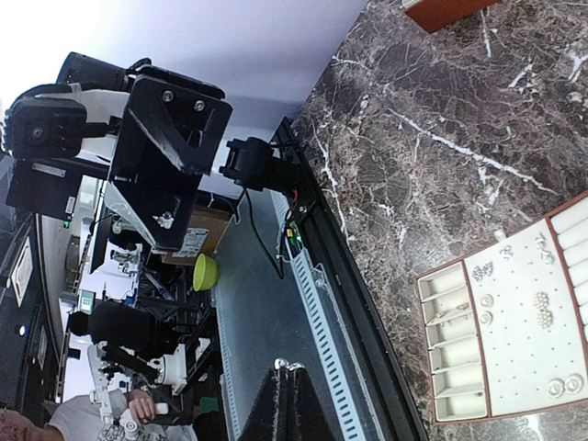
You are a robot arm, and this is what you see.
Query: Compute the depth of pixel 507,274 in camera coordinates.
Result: About 21.8 centimetres from the camera.
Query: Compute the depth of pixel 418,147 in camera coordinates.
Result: About 36.7 centimetres from the camera.
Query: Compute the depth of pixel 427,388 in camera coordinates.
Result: About 27.5 centimetres from the camera.
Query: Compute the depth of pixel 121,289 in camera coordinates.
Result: About 325.3 centimetres from the camera.
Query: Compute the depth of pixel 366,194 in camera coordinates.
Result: About 43.8 centimetres from the camera.
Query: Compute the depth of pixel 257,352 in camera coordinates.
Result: About 59.8 centimetres from the camera.
